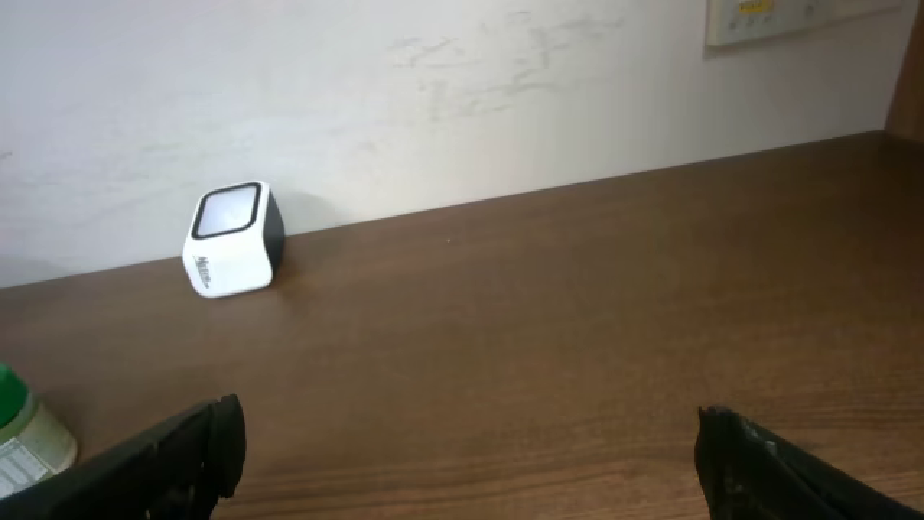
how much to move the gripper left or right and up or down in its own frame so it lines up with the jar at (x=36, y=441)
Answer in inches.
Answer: Left: 11.1 inches / down: 6.7 inches
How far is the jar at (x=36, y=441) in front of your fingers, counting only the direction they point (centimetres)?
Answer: 15.8 centimetres
